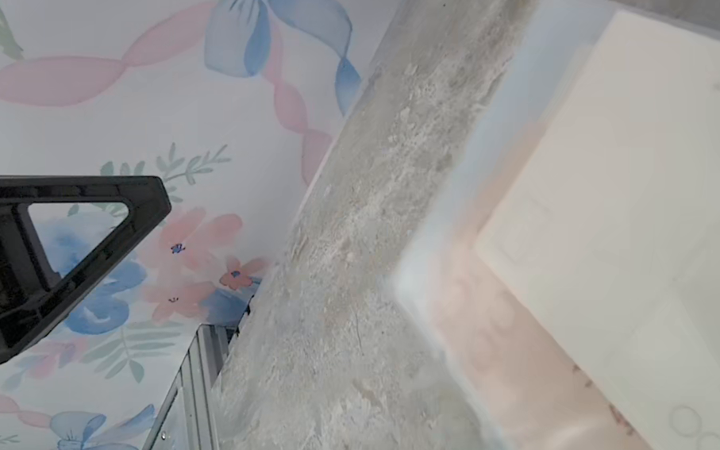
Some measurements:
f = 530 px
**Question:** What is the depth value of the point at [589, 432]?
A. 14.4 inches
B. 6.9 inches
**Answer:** B

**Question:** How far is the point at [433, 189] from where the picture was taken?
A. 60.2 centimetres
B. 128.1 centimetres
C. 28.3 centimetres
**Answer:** C

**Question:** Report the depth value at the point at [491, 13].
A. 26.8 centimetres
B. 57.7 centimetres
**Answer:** A

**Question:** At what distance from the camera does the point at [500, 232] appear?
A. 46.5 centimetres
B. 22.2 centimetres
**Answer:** B

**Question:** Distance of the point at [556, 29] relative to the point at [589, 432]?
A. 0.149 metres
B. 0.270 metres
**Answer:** A

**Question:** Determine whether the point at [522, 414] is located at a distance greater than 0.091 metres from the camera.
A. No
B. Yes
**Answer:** B

